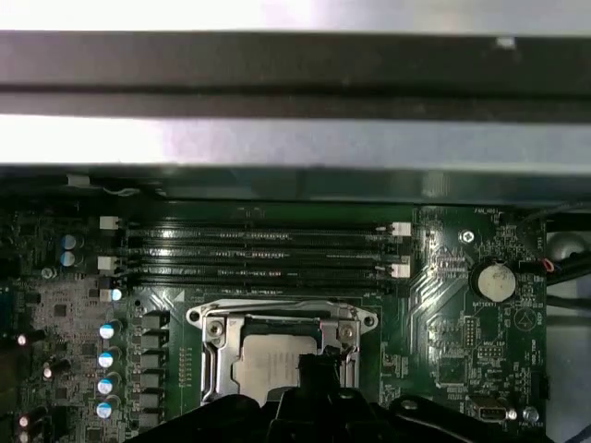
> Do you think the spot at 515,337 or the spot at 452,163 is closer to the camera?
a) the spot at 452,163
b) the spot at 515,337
a) the spot at 452,163
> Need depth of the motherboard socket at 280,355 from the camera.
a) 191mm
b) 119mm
a) 191mm
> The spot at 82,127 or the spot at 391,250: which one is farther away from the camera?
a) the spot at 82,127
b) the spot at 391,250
b) the spot at 391,250
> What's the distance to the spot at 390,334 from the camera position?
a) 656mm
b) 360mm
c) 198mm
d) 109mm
c) 198mm
